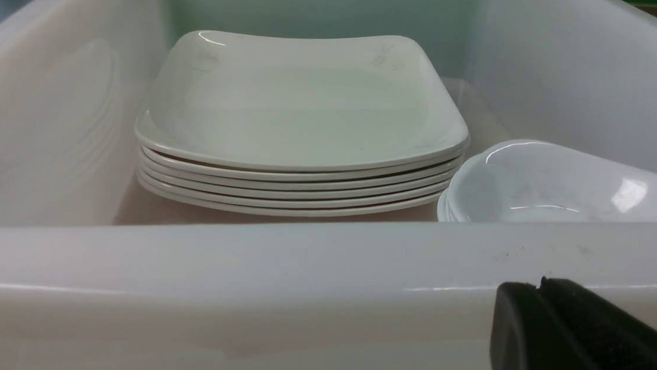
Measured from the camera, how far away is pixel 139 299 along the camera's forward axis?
5.09 inches

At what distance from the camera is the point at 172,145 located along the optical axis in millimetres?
354

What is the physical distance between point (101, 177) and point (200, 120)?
0.298 feet

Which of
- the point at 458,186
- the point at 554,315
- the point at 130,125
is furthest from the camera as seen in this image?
the point at 130,125

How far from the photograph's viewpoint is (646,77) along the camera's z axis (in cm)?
32.7

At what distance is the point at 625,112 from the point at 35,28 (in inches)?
14.03

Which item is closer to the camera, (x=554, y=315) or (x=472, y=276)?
(x=554, y=315)

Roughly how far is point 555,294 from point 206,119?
350 mm

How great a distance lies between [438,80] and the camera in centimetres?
44.9

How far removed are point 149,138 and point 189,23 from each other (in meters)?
0.262

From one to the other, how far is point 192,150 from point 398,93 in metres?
0.191

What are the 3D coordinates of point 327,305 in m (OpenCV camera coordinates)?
(0.000, 0.029, 0.129)

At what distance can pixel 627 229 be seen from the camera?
0.499 ft

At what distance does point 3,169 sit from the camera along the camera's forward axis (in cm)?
25.1

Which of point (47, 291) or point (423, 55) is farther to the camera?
point (423, 55)

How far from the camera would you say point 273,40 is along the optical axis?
0.521 m

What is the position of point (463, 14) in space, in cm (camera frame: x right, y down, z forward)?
(14.6, -18.5, 57.4)

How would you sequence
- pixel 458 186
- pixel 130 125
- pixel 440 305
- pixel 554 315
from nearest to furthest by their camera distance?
pixel 554 315 → pixel 440 305 → pixel 458 186 → pixel 130 125

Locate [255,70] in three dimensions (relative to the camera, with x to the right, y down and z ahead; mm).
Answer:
(-67, -105, 488)

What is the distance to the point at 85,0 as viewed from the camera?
0.352 metres

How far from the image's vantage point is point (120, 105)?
0.395 meters

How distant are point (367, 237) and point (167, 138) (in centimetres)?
26.1

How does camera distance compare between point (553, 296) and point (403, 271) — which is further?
point (403, 271)
